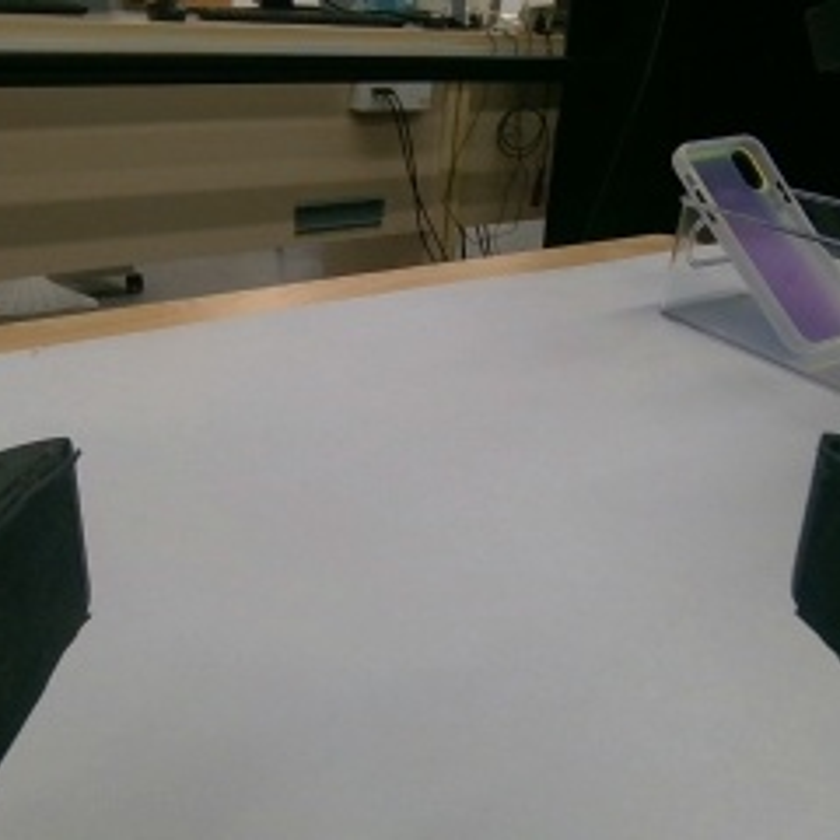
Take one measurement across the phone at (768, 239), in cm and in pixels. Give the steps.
Actual span ~ 14.9 cm
Edge pixels: (707, 142), (837, 349)
Span in the image = sqrt((837 - 707)**2 + (349 - 142)**2) = 244 px
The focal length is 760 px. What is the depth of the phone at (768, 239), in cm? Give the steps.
Depth = focal length * actual span / span in the image = 760 * 14.9 / 244 = 46.4 cm
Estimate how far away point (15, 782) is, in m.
0.18
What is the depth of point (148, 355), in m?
0.40
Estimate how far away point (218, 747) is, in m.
0.19
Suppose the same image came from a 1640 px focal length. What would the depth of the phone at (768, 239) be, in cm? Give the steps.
Depth = focal length * actual span / span in the image = 1640 * 14.9 / 244 = 100.1 cm
